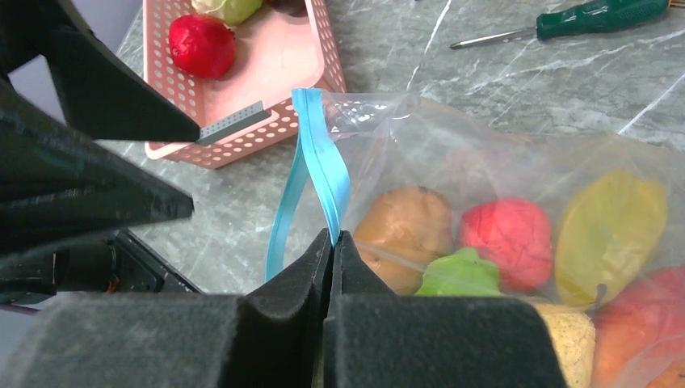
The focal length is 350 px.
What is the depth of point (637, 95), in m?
0.27
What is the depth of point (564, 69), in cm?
29.3
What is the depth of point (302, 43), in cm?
41.1
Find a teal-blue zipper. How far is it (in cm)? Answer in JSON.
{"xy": [317, 162], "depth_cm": 14.0}
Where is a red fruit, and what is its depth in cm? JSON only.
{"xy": [200, 35], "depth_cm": 39.5}
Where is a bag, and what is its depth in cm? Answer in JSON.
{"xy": [535, 218], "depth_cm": 23.2}
